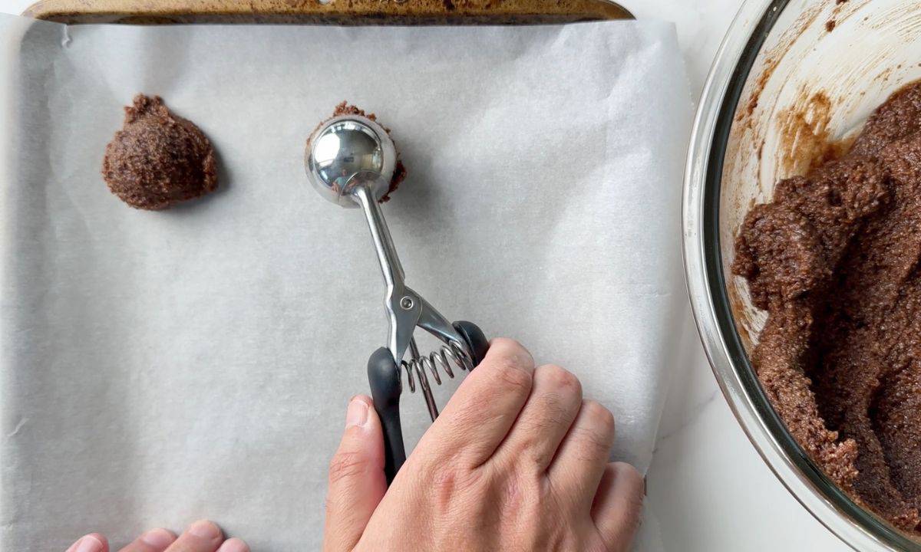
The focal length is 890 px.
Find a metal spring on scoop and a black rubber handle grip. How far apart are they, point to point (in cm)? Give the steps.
Metal spring on scoop: at (434, 368), depth ~ 36.4 cm
Black rubber handle grip: at (387, 408), depth ~ 36.1 cm
Difference across the image ~ 2.4 cm
Depth difference = 36.4 - 36.1 = 0.3 cm
Straight-line distance = sqrt(difference across the image**2 + depth difference**2) = sqrt(2.4**2 + 0.3**2) = 2.4 cm
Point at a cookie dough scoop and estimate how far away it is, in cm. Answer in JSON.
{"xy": [363, 185], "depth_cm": 39.5}
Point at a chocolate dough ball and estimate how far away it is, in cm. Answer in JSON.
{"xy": [157, 157], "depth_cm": 39.3}
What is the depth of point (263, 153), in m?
0.415
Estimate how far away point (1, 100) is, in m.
0.402
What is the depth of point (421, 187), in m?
0.416
